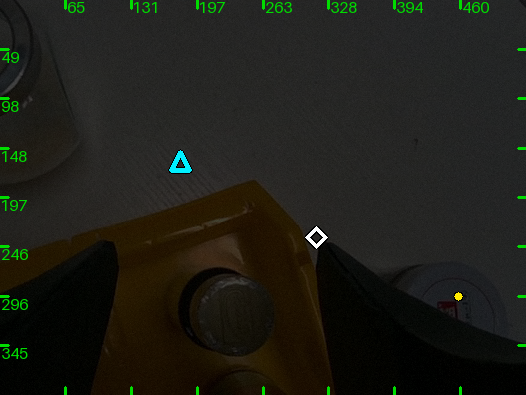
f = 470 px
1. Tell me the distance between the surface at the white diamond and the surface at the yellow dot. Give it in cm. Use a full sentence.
Measured point to point, the surface at the white diamond and the surface at the yellow dot are 11.1 centimeters apart.
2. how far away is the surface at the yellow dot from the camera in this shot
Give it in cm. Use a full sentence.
The z-distance from the camera to the surface at the yellow dot is 24.6 centimeters.
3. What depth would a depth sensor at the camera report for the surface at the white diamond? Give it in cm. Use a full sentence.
From the viewpoint of this photo, the surface at the white diamond is 33.5 centimeters away.
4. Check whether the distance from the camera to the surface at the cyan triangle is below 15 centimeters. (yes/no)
no
